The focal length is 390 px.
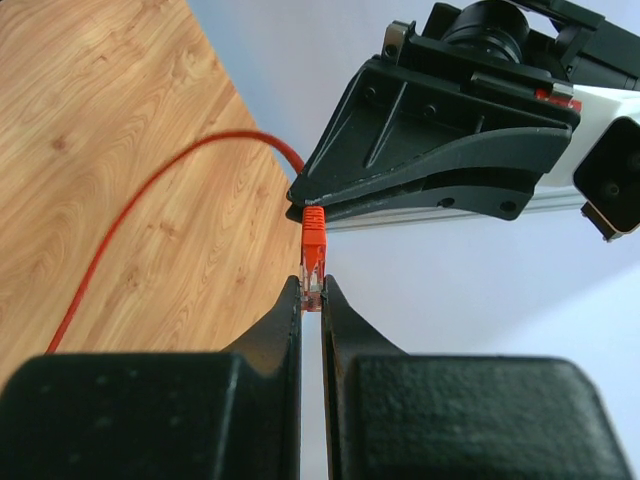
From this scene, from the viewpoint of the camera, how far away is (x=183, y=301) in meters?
0.545

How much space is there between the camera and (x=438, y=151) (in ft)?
0.545

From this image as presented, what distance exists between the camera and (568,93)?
167 mm

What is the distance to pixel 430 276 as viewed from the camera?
2.801ft

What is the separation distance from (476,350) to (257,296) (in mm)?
420

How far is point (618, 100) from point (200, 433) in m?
0.211

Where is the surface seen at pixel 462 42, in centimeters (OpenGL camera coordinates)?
(8.0, 10.6, -20.8)

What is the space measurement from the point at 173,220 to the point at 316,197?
43.2 centimetres

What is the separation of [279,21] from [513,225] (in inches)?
25.09

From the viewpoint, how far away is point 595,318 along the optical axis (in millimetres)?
677

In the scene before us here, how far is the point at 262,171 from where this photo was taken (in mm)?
773

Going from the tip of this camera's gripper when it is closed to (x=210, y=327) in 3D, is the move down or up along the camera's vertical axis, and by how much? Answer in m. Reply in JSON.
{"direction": "down", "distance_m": 0.116}

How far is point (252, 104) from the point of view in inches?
31.38

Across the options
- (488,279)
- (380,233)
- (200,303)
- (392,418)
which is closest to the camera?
(392,418)

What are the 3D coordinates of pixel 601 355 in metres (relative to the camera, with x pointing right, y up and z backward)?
(0.479, -0.197, -0.641)

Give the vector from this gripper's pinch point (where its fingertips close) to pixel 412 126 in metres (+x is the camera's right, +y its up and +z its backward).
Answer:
(0.046, 0.073, -0.032)

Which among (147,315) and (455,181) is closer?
(455,181)

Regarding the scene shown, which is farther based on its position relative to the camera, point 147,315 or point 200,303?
point 200,303

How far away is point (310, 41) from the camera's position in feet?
2.217

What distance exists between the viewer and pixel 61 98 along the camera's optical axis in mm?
407

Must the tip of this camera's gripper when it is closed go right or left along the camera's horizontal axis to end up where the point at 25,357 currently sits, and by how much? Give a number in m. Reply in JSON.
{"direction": "left", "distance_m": 0.267}

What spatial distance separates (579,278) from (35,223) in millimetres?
857

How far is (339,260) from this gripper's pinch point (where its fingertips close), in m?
0.830

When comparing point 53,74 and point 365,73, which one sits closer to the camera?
point 365,73

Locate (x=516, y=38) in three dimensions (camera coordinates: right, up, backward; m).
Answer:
(0.117, 0.116, -0.223)

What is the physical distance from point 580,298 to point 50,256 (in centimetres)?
82.4

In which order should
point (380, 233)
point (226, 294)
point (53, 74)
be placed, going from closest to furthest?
point (53, 74), point (226, 294), point (380, 233)
